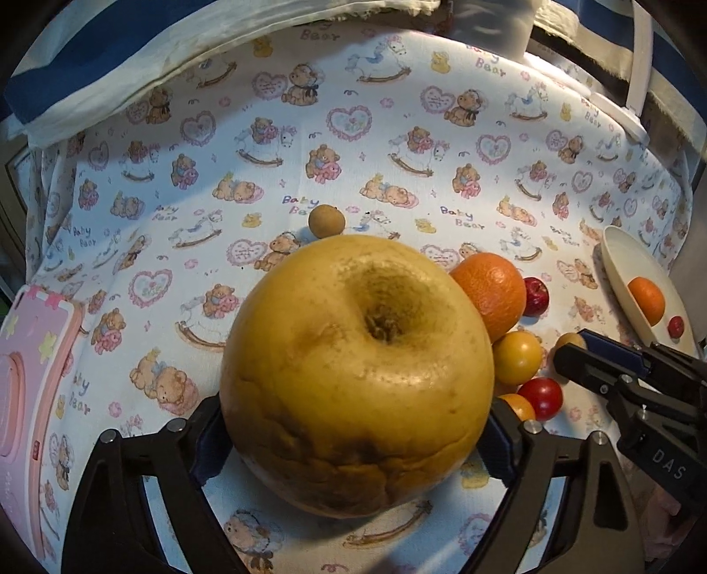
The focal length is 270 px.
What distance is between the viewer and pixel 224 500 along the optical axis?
0.082 m

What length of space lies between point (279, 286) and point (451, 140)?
21.5 cm

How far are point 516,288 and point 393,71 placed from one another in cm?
17.3

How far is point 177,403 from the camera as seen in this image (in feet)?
0.349

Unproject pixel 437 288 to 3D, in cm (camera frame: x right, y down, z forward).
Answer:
(2.3, -0.2, 6.9)

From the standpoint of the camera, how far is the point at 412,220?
0.201 meters

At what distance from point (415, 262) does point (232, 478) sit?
0.114 metres

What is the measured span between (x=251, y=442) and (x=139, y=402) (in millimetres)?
102

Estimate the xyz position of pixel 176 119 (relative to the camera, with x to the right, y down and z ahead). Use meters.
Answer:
(-0.152, -0.153, 0.162)

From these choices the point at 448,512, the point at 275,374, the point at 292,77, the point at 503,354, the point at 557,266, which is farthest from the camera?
the point at 557,266

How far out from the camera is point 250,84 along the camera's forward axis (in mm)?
153

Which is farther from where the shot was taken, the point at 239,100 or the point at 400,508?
the point at 239,100

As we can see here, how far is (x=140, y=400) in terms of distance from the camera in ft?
0.337

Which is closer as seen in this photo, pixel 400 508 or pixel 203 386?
pixel 400 508

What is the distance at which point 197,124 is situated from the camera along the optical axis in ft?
0.559

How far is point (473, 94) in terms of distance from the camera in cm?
15.7

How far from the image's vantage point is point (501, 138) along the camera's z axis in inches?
7.38
